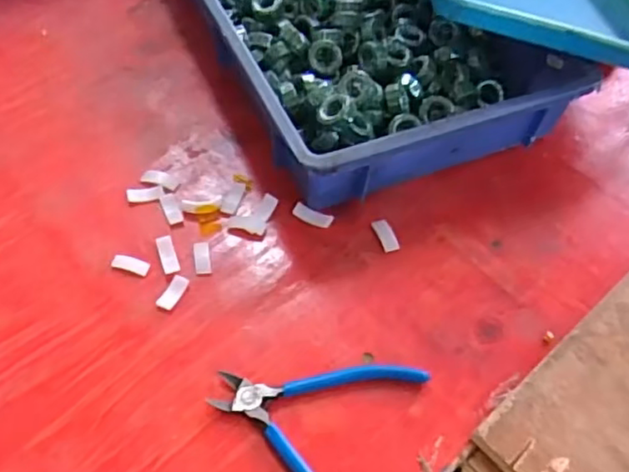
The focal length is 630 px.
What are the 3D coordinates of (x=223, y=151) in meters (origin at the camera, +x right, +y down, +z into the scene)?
(-0.084, -0.078, 0.583)

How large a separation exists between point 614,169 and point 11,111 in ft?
1.890

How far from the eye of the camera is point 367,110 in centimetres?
54.0

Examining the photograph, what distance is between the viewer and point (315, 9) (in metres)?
0.603

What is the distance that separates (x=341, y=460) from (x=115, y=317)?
0.200 metres

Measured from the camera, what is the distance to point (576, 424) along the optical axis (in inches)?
17.08

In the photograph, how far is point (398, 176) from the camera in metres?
0.542

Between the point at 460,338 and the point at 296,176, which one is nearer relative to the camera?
the point at 460,338

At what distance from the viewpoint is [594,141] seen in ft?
2.025

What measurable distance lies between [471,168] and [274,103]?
20.5 centimetres

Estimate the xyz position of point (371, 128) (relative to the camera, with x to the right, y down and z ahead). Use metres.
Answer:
(0.049, -0.092, 0.539)

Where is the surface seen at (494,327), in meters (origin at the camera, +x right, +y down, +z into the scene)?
(0.140, 0.071, 0.492)

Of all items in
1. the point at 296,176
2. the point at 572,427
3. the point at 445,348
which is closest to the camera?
the point at 572,427

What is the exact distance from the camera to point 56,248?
516 millimetres

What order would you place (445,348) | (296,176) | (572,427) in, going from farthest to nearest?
(296,176) > (445,348) > (572,427)

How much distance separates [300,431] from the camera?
431 millimetres

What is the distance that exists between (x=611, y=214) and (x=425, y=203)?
0.550 ft

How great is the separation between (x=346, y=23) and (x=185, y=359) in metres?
0.350

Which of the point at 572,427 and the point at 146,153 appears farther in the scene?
the point at 146,153

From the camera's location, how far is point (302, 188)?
548 millimetres

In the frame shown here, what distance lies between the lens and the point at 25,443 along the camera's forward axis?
0.424m

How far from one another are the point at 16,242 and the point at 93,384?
15.1 centimetres

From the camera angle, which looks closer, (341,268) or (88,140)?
(341,268)
